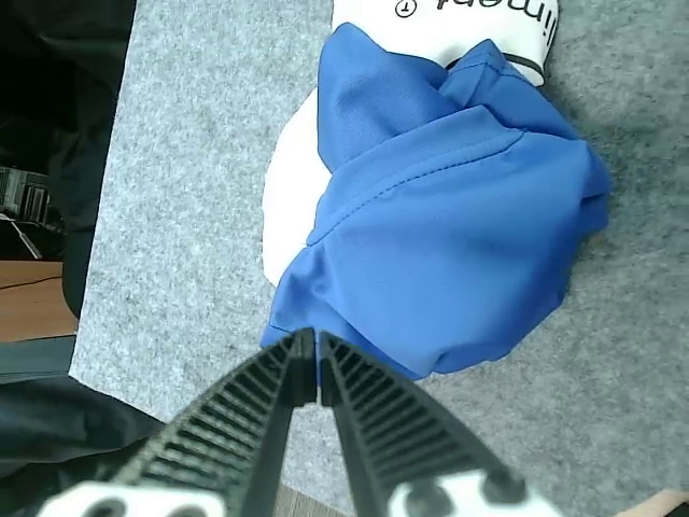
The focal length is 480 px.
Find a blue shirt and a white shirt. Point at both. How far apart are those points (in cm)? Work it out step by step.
Blue shirt: pixel (452, 214), depth ≈ 17.7 cm
White shirt: pixel (289, 206), depth ≈ 24.6 cm
Difference in the image plane ≈ 6.8 cm
Depth difference = 24.6 - 17.7 = 6.9 cm
Distance = sqrt(difference in the image plane^2 + depth difference^2) = sqrt(6.8^2 + 6.9^2) = 9.7 cm
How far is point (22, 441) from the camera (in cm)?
61.1
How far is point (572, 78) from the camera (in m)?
0.26
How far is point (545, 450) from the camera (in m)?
0.27
